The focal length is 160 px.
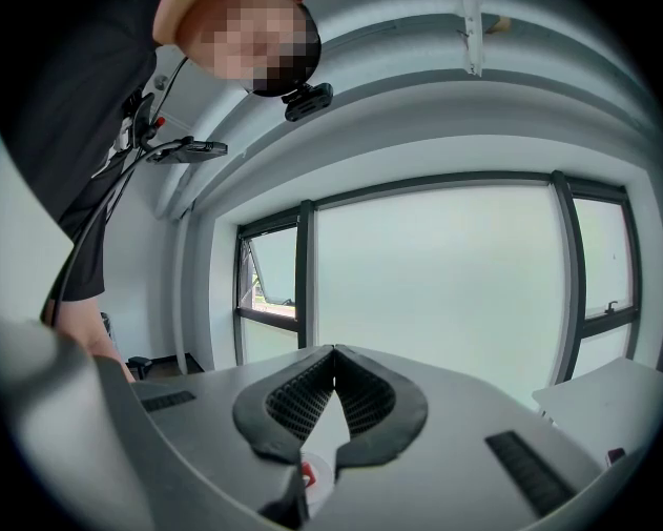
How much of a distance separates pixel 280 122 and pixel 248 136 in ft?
0.648

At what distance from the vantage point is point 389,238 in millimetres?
879

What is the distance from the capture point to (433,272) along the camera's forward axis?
75.1 cm

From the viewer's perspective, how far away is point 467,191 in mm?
672

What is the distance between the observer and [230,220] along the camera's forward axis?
134.5 centimetres

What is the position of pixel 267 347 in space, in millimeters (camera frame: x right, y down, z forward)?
(-574, 735, 1281)

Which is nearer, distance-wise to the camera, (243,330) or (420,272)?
(420,272)

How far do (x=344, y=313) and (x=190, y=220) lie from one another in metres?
2.076

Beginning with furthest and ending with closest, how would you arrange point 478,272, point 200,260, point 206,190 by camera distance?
point 200,260 → point 206,190 → point 478,272

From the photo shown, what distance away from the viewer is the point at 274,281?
60.54 inches

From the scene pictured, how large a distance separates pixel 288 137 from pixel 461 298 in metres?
1.286

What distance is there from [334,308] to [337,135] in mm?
1008

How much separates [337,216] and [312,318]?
2.326 feet

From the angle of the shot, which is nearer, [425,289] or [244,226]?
[425,289]

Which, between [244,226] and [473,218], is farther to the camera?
[244,226]

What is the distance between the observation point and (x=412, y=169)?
2.251 ft

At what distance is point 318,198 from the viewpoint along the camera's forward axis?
1040 millimetres

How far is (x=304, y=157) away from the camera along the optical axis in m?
0.780

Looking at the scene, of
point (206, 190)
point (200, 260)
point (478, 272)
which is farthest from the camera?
point (200, 260)

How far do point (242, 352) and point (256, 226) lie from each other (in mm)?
1281

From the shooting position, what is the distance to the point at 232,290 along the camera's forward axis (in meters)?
1.432

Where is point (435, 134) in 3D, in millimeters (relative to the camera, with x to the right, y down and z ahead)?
(421, -532, 463)

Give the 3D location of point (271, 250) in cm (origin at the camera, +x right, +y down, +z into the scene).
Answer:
(-57.1, -14.0, 145.9)
